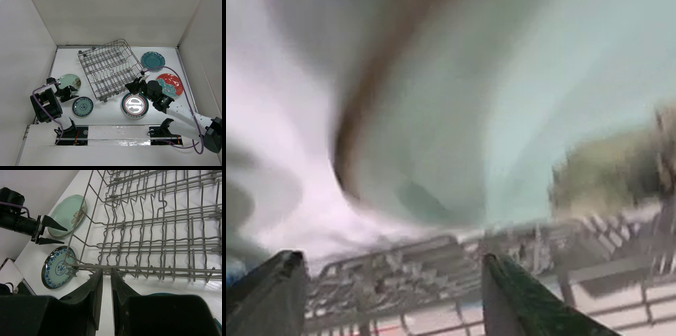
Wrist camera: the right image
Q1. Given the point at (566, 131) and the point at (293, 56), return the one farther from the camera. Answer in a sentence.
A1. In terms of distance to the camera, between the point at (566, 131) and the point at (293, 56) the larger belongs to the point at (566, 131).

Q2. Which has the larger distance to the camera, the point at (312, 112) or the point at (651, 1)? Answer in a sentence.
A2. Between the point at (312, 112) and the point at (651, 1), the greater distance from the camera belongs to the point at (312, 112).

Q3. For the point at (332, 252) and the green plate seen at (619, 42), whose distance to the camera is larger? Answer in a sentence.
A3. Measured from the camera, the farther of the point at (332, 252) and the green plate seen at (619, 42) is the point at (332, 252).

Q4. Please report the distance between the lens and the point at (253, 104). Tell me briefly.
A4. The depth of the point at (253, 104) is 10.3cm.

